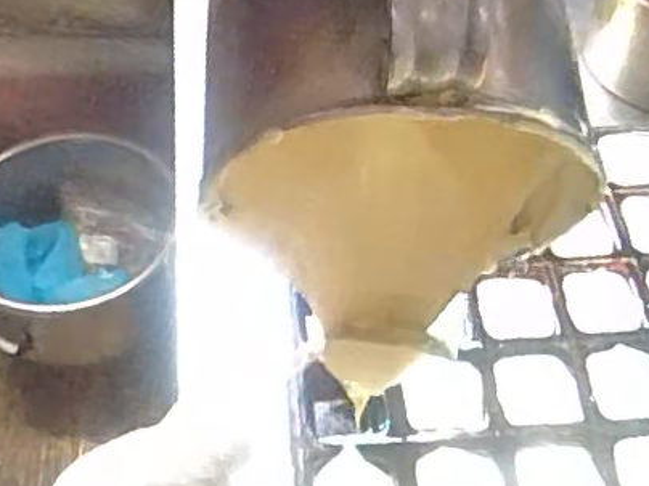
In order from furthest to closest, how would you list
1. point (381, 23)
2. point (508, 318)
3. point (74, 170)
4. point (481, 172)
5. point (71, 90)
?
point (71, 90) > point (74, 170) > point (508, 318) > point (481, 172) > point (381, 23)

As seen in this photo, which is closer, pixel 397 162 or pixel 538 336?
pixel 397 162

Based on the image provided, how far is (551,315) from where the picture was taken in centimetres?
63.2

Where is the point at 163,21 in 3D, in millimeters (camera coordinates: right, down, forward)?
(-479, -658, 2659)

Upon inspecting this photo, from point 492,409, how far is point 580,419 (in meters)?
0.06

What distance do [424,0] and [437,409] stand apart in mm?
367

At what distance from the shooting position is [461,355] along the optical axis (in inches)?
23.82

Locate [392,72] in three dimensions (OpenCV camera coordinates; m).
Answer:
(0.021, -0.052, 0.273)

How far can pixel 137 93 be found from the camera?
2.69 meters

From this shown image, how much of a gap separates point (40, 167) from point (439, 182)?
1.10 metres

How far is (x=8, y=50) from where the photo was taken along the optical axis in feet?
8.76

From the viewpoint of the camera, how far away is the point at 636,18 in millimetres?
777

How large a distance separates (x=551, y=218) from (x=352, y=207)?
0.382 ft

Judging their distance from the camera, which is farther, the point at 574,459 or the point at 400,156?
the point at 574,459

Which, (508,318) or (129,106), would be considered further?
(129,106)

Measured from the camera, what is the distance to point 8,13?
2.65m

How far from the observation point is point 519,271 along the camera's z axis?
2.139 ft

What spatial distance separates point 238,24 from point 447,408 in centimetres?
33.7

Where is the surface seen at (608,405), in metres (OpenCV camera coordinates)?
(0.186, 0.106, 0.596)

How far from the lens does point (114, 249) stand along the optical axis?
144.5 cm

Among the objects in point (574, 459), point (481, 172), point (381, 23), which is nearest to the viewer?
point (381, 23)

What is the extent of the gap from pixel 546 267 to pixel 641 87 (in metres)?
0.27

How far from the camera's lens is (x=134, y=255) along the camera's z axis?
4.782ft
